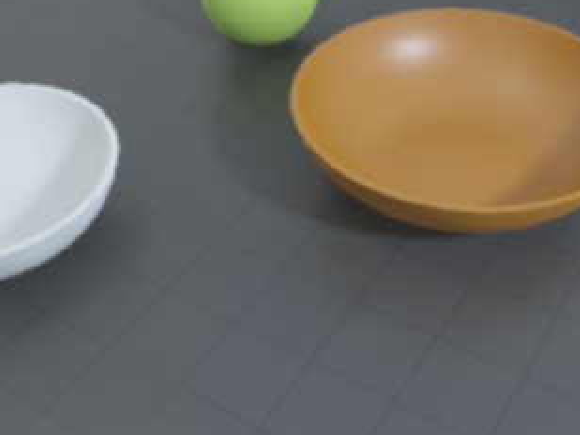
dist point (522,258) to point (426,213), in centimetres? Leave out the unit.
6.9
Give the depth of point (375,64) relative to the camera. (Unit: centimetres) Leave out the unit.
50.4
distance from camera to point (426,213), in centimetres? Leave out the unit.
38.1
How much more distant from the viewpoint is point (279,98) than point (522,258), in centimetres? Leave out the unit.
11.1
